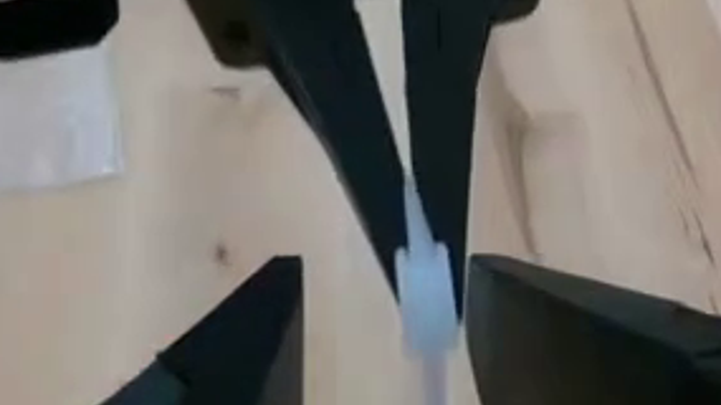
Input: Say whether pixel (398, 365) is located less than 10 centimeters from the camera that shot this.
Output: no
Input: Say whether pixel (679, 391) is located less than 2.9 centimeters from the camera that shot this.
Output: no
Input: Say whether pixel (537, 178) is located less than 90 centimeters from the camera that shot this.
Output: yes
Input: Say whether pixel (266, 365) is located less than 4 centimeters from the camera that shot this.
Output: no
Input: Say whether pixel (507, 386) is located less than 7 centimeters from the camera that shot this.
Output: no
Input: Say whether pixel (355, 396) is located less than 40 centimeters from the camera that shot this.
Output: yes
